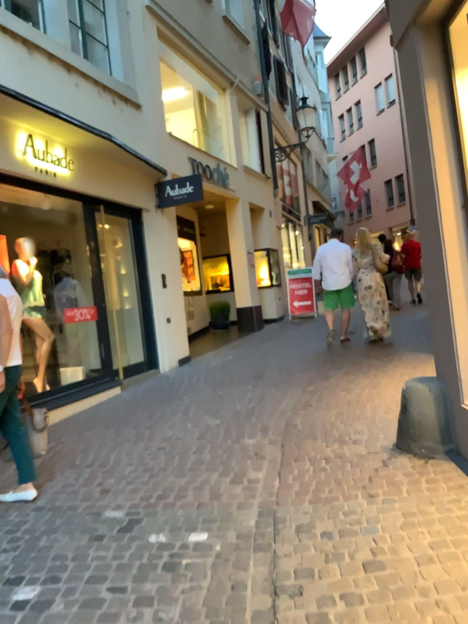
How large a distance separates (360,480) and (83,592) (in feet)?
5.45

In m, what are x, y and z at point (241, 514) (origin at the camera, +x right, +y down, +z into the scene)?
(0.05, 1.15, 2.89)

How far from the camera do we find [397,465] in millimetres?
3248

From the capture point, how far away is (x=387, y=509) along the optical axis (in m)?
2.72

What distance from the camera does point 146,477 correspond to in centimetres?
352

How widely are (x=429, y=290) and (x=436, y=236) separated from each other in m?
0.36

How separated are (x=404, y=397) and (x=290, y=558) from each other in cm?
149

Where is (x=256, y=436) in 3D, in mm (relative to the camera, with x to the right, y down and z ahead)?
(184, 1049, 4195)

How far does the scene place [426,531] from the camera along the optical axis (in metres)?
2.47

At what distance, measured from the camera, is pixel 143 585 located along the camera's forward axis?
7.52 ft

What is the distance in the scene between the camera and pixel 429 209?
320 centimetres

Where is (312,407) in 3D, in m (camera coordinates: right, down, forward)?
(0.73, 0.94, 4.83)

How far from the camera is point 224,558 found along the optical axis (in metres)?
2.46

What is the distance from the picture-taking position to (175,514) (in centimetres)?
295

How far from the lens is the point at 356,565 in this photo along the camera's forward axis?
2273mm

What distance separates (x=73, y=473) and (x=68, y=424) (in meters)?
1.33
